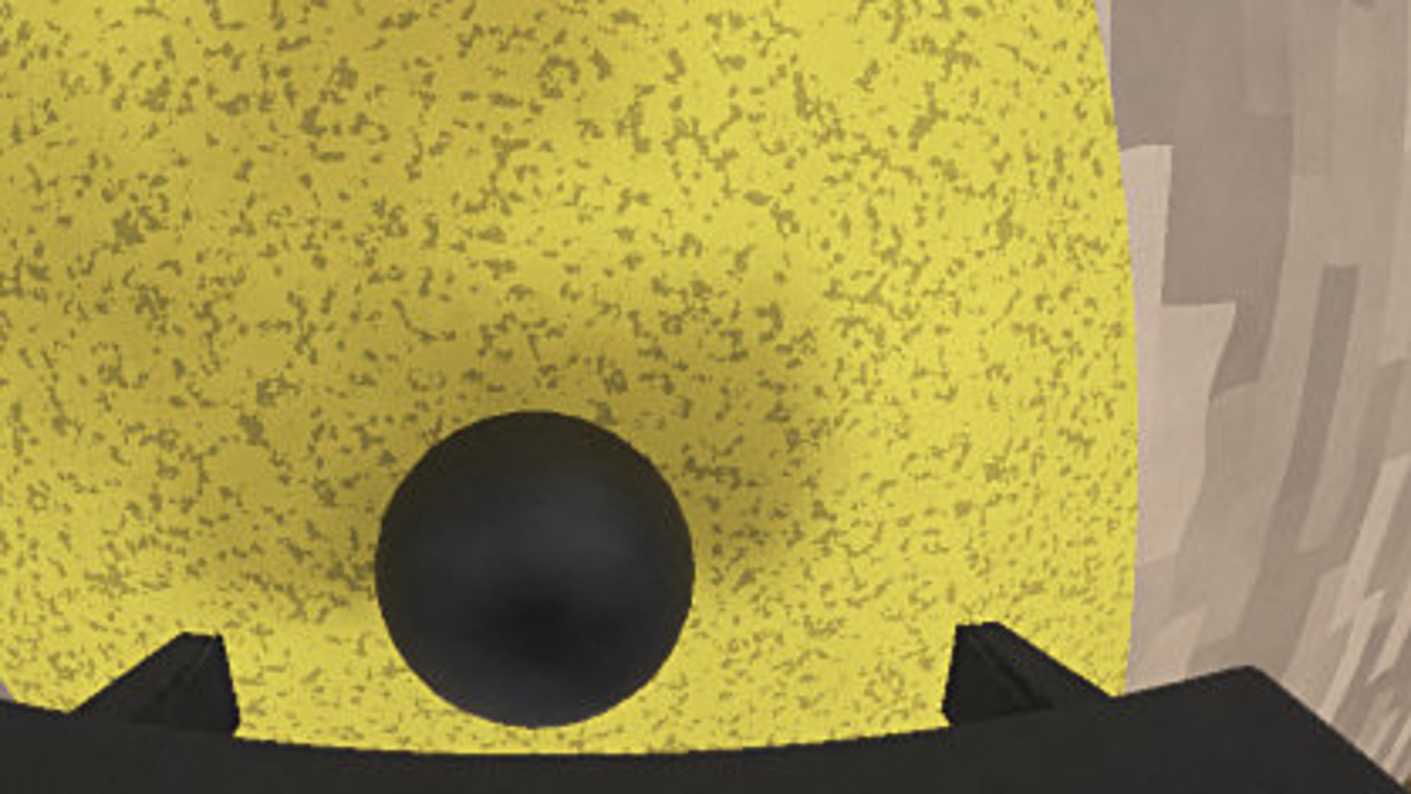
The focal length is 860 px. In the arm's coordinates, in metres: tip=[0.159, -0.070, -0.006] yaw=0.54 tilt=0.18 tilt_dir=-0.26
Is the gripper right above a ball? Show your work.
Ball: at (535, 569)
Where the gripper would land: (581, 649)
Error right in the image ≈ -0.005 m
Error up in the image ≈ 0.013 m
Image right, in the arm's axes = (cos(yaw), sin(yaw)) = (cos(0.54), sin(0.54)) = (0.858, 0.514)
Image up, in the arm's axes = (-sin(yaw), cos(yaw)) = (-0.514, 0.858)
Move = error right · image right + error up · image up = -0.005 · (0.858, 0.514) + 0.013 · (-0.514, 0.858) = (-0.011, 0.009) m
New position = tip + move = (0.159, -0.070) + (-0.011, 0.009) = (0.148, -0.061) m
Length of the move = √((-0.011)² + 0.009²) = 0.014 m
Lined up (within 0.02 m)? 0.014 < 0.02, so yes
